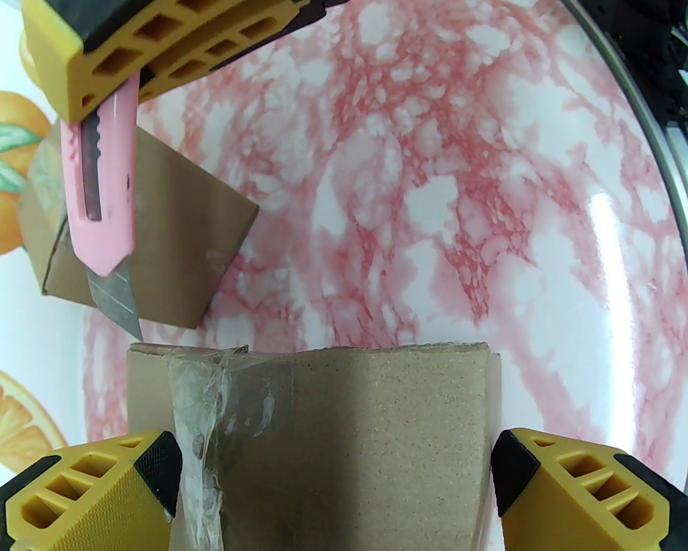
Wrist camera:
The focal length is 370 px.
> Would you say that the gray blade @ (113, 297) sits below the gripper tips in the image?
no
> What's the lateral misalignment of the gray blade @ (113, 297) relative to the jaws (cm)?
6.2 to the left
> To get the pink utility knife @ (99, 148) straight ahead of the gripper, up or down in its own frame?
up
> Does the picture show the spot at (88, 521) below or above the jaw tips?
below
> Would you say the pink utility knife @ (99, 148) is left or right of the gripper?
left
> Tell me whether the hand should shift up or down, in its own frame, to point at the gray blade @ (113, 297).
up
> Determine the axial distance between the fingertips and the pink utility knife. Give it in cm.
2.3
